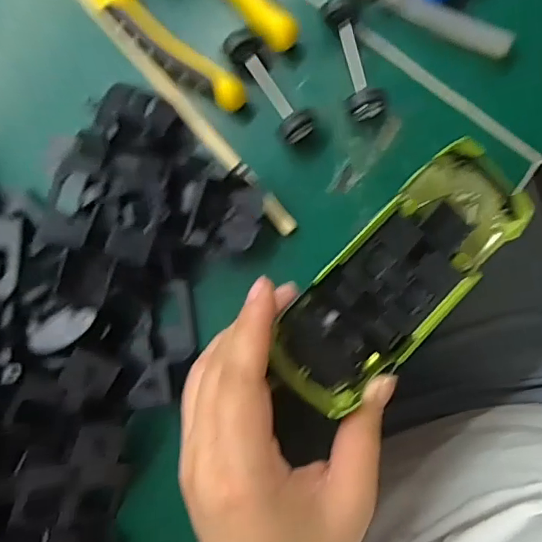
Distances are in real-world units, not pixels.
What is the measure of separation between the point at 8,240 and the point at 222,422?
12.5 cm

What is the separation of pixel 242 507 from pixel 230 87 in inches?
7.15

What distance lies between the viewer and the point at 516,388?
1.257 feet

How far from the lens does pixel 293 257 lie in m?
0.26

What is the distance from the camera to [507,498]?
0.29 meters

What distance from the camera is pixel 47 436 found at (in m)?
0.26

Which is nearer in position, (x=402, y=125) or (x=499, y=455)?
(x=402, y=125)

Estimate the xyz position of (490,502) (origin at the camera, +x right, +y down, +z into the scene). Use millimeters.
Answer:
(135, 143, 287)

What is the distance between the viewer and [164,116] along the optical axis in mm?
252

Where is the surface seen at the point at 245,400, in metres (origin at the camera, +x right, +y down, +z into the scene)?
(-0.008, 0.050, 0.196)

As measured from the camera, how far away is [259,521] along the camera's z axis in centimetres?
19.1

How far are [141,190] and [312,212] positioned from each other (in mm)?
78

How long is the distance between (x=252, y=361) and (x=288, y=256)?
0.07 meters

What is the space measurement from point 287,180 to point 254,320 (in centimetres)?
8.5

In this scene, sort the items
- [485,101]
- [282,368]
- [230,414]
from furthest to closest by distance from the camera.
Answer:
[485,101] → [282,368] → [230,414]

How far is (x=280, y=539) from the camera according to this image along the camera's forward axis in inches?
7.50

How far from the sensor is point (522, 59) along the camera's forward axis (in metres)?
0.25

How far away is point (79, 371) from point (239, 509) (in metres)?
0.10

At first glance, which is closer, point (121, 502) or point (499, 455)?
point (121, 502)

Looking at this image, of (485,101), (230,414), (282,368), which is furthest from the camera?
(485,101)

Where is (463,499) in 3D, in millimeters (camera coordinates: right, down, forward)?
(120, 142, 293)

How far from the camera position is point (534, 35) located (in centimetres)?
24.5

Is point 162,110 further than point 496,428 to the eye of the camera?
No
